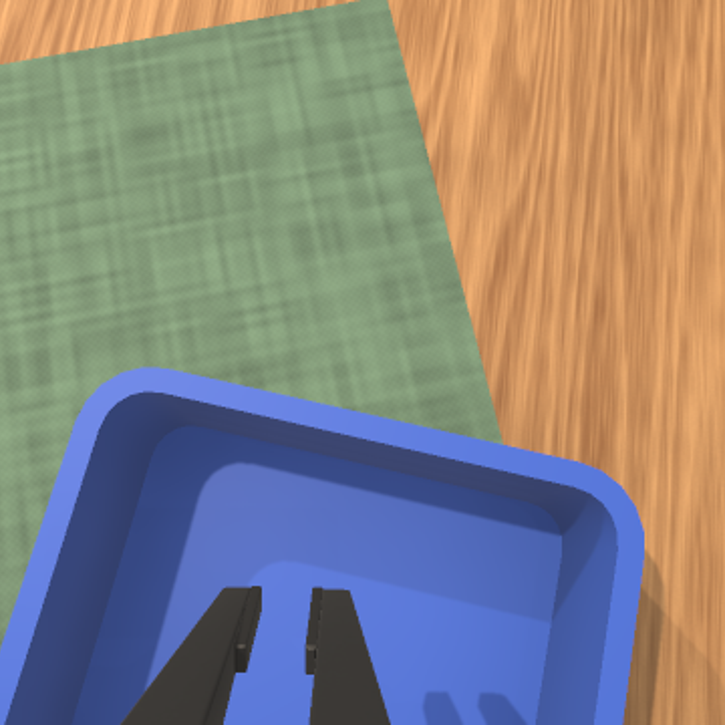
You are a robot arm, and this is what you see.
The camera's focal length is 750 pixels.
hand lateral shift for the surface at (45, 121) - Left: 4 in
the surface at (135, 200) vs the bin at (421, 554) gripper proximity - The bin
the surface at (713, 317) gripper-relative location - Right: 5 in / up: 1 in / forward: 5 in
the surface at (45, 121) approach depth from fingertips - 6 in
wrist image vertical delta from the gripper's centerline to the surface at (45, 121) - Up: 4 in
